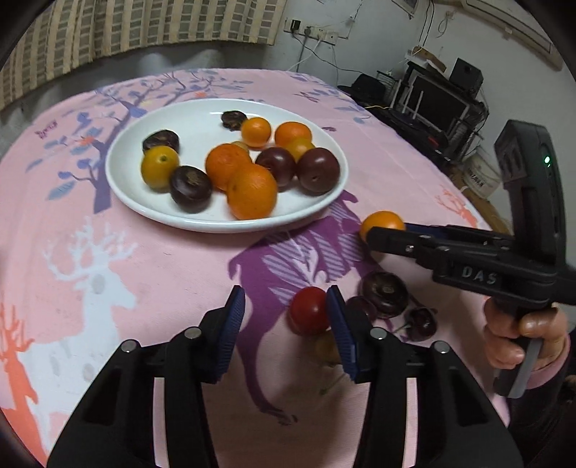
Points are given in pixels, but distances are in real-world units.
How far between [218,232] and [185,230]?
0.133 feet

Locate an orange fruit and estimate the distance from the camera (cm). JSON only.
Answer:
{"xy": [382, 222], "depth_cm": 16.2}

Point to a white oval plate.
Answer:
(136,202)

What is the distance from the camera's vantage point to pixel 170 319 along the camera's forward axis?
0.395 feet

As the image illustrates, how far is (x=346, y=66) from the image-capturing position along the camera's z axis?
1.012 metres

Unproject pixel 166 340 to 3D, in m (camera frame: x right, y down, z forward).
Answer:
(-0.073, 0.064, 0.112)

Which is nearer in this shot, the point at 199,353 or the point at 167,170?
the point at 199,353

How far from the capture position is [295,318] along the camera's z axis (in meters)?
0.128

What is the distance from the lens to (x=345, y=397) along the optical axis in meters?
0.112

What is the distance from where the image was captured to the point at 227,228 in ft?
0.437

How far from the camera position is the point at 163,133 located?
19.3cm

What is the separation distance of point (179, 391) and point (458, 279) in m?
0.125

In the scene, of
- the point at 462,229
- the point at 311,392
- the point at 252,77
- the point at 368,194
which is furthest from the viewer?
the point at 252,77

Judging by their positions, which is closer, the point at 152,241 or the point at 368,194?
the point at 152,241

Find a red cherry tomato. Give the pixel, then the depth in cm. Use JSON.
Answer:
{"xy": [309, 310], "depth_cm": 12.4}

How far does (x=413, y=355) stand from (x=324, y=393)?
75mm

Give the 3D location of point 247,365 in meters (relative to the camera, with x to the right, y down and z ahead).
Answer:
(-0.022, 0.078, 0.116)

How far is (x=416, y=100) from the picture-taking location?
3.366 feet

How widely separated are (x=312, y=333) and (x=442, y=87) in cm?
156.6

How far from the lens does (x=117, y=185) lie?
13.1 cm
